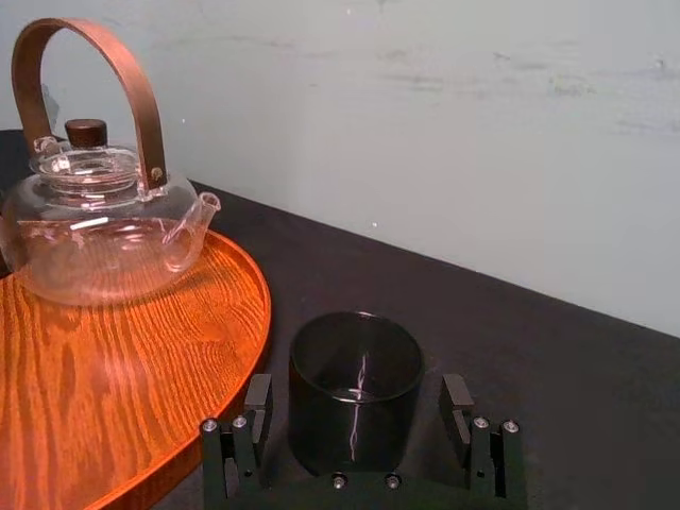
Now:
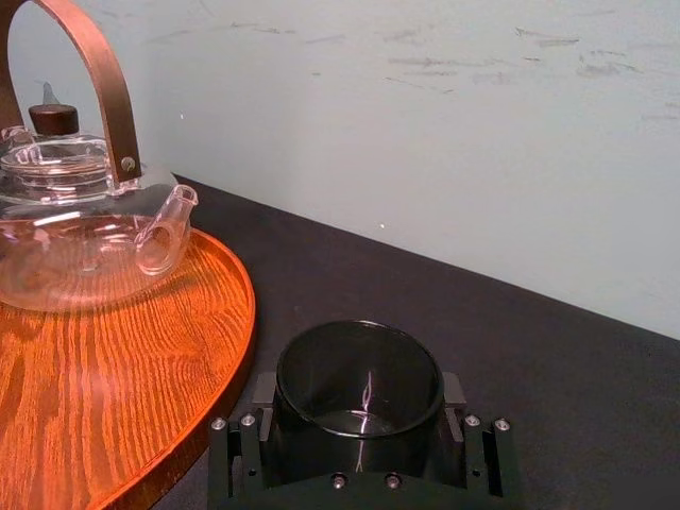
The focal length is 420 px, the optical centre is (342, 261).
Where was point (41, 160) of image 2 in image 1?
[76, 171]
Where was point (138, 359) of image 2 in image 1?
[171, 345]
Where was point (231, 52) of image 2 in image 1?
[232, 62]
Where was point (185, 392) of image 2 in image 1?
[216, 372]
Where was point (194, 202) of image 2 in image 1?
[217, 207]
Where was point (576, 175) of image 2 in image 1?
[546, 181]
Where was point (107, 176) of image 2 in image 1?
[138, 185]
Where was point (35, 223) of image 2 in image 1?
[72, 227]
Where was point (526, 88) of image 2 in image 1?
[503, 105]
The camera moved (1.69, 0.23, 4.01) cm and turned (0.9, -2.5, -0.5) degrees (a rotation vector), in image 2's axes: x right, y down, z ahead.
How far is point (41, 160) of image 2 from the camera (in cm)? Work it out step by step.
In image 1: (76, 171)
Lens distortion: small
Without the rotation = (76, 171) rotated by (-0.9, 2.5, 0.5) degrees = (103, 178)
Disparity in x = 103 − 41 = 62 px
Pixels from centre = 103 − 342 = -239 px
Depth = (focal length × move right − pixels from centre × move ahead) ÷ disparity = (420 × 1.69 − (-239) × 4.01) ÷ 62 = (709.8 − (-958.39)) ÷ 62 = 1668.19 ÷ 62 = 26.9 cm
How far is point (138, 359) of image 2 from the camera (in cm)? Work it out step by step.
In image 1: (171, 345)
Lens distortion: small
Without the rotation = (171, 345) rotated by (-0.9, 2.5, 0.5) degrees = (191, 349)
Disparity in x = 191 − 138 = 53 px
Pixels from centre = 191 − 342 = -151 px
Depth = (focal length × move right − pixels from centre × move ahead) ÷ disparity = (420 × 1.69 − (-151) × 4.01) ÷ 53 = (709.8 − (-605.51)) ÷ 53 = 1315.31 ÷ 53 = 24.8 cm
